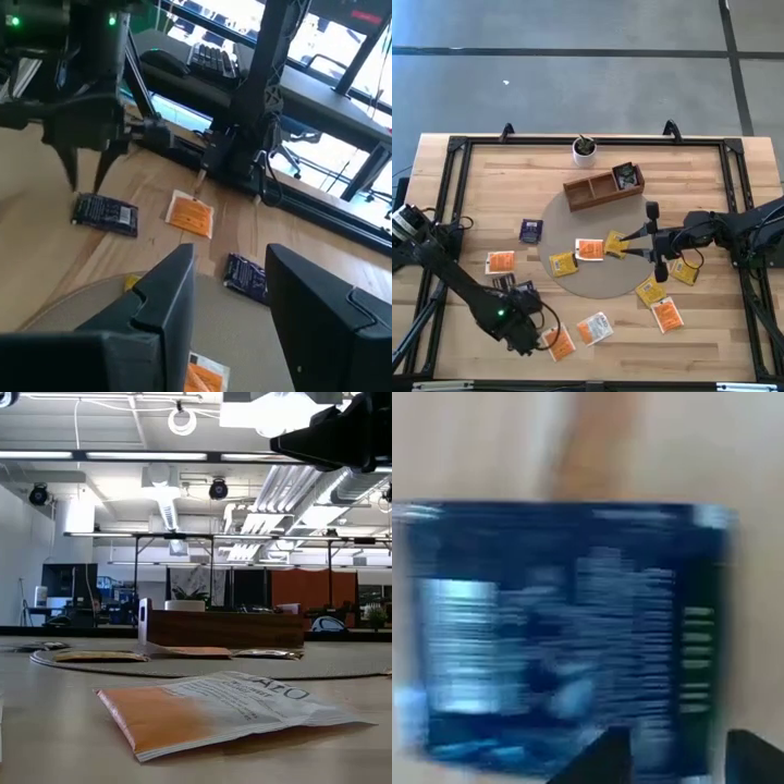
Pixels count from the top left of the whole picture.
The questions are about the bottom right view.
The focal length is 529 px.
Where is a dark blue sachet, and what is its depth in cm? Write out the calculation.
Pixel: (560, 635)
Edges: (410, 641), (724, 649)
Span in the image = √((724 − 410)² + (649 − 641)²) = 314 px
Actual span ≈ 7.7 cm
Distance = focal length × actual span ÷ span in the image = 529 × 7.7 ÷ 314 = 13.0 cm
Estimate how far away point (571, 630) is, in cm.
12.2
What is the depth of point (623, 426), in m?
0.113
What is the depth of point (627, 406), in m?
0.112
